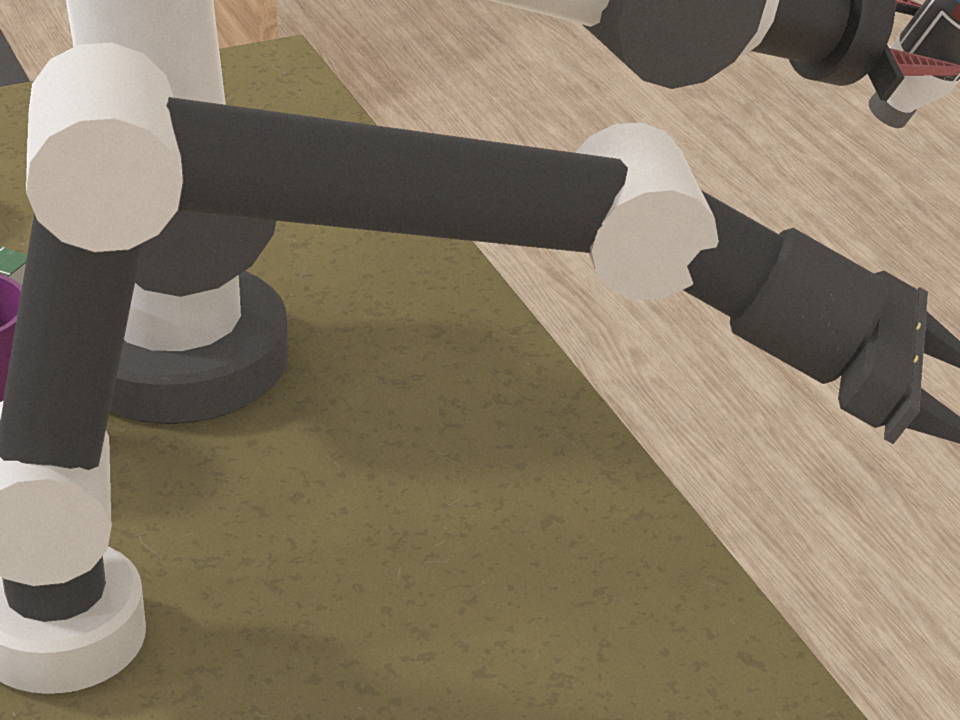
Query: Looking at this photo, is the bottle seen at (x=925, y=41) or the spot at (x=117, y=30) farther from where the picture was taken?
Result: the bottle seen at (x=925, y=41)
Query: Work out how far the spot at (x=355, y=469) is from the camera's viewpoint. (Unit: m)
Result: approx. 1.15 metres
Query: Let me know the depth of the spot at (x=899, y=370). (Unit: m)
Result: approx. 1.00 metres
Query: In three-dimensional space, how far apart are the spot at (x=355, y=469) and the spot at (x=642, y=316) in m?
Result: approx. 1.86 metres
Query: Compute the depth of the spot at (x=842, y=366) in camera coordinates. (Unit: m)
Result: approx. 1.02 metres
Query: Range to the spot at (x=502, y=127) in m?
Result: approx. 3.44 metres
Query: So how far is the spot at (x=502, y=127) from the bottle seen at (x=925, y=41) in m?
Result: approx. 2.13 metres
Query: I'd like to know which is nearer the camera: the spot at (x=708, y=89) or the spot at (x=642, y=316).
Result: the spot at (x=642, y=316)
